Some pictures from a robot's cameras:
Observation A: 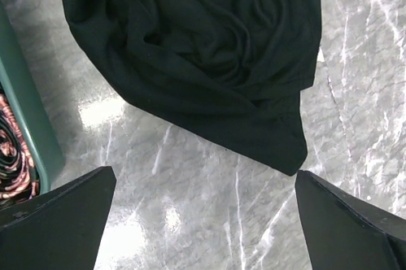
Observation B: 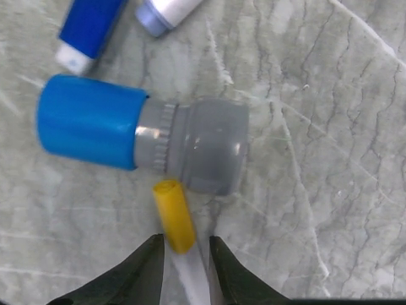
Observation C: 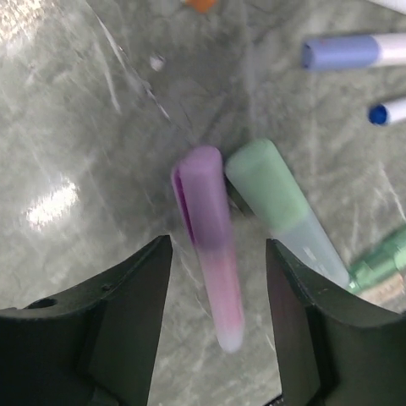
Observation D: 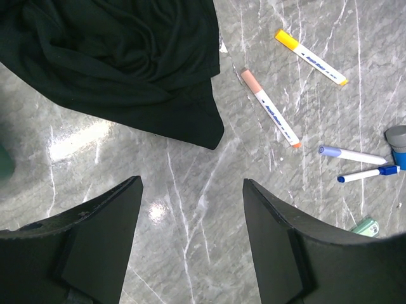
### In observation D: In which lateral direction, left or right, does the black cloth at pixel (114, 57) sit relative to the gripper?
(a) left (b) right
a

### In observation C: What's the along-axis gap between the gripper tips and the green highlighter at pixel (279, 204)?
0.5 inches

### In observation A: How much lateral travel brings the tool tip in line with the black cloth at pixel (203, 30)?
0.3 inches left

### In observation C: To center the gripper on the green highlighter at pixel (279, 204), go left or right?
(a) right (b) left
a

